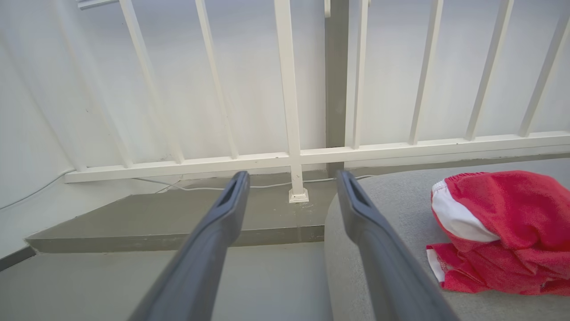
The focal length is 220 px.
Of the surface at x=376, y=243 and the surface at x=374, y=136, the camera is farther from the surface at x=374, y=136.
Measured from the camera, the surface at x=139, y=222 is 779 mm away.
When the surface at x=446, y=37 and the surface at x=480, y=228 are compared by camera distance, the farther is the surface at x=446, y=37.
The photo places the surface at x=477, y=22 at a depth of 618 mm.
